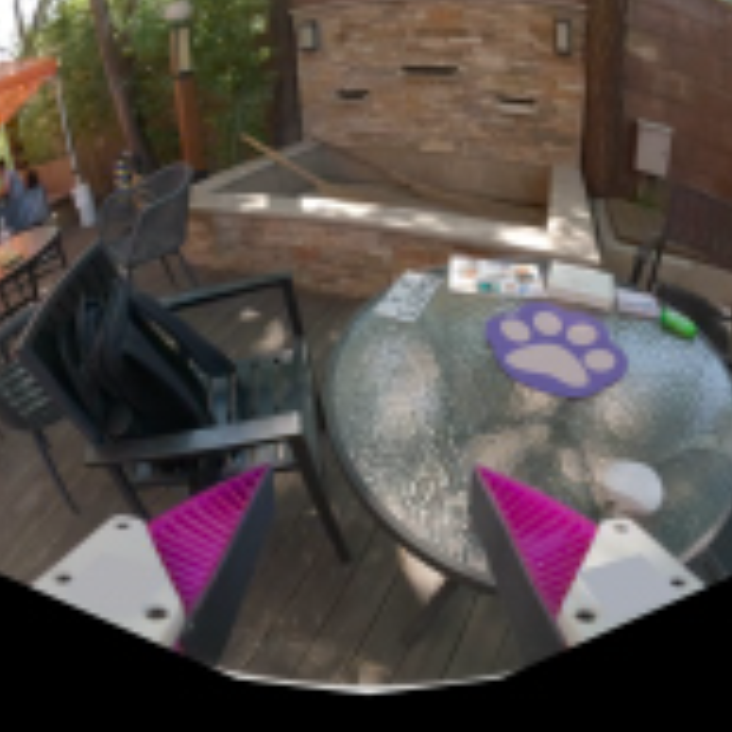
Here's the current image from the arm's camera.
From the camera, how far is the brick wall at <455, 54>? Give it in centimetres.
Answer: around 257.7 centimetres
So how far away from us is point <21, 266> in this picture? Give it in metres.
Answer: around 1.206 metres
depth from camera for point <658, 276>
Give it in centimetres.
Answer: around 212.0 centimetres
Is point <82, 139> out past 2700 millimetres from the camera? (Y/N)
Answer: Y
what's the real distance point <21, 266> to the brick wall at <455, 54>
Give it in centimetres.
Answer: around 333.3 centimetres
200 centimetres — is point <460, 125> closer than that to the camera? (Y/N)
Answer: N
